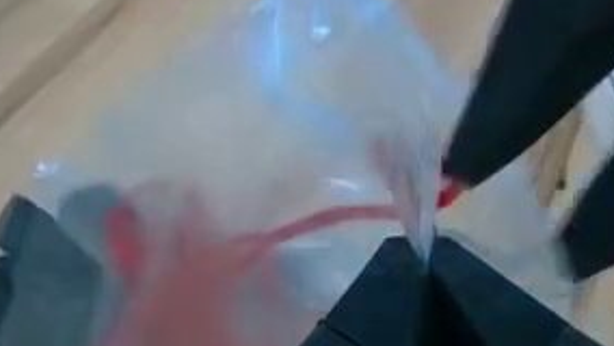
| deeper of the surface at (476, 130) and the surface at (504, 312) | the surface at (476, 130) |
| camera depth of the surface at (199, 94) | 0.348 meters |
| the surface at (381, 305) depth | 0.079 meters |
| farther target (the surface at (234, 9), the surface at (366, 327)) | the surface at (234, 9) |
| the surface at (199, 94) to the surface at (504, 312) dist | 0.286 meters |
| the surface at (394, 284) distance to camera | 0.086 meters |
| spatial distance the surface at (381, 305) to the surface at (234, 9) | 0.322 meters |
